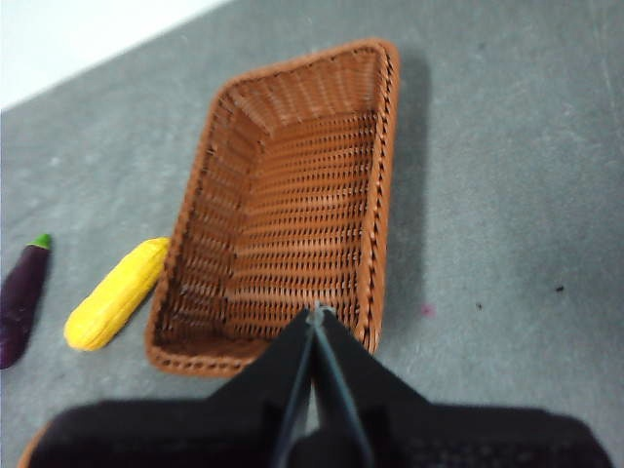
Q: lateral offset of the wicker basket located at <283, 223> from the end effector's fingertips.
Left by 3.3 cm
Q: lateral offset of the yellow corn cob from the end effector's fingertips.
Left by 20.7 cm
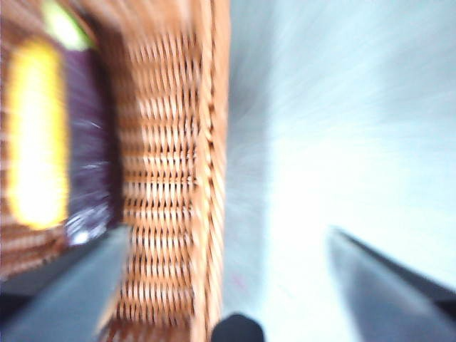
Q: lateral offset of the yellow corn cob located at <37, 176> from the end effector's fingertips.
Left by 13.7 cm
Q: lateral offset of the basket located at <165, 48> from the end effector's fingertips.
Left by 4.9 cm
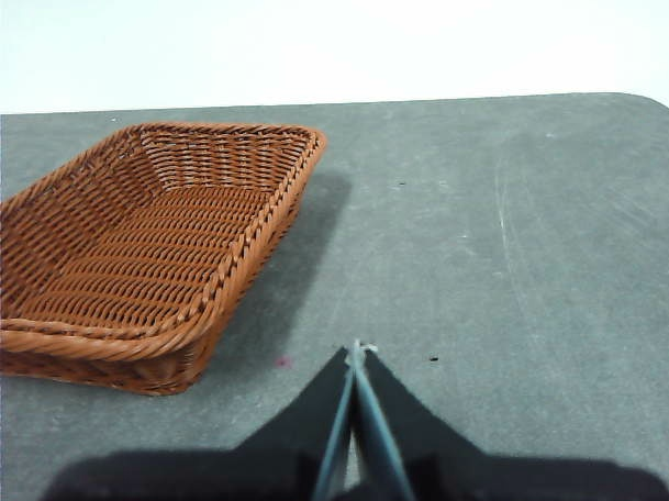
Q: lateral offset of the wicker basket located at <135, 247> from the end effector's fingertips.
Left by 16.9 cm
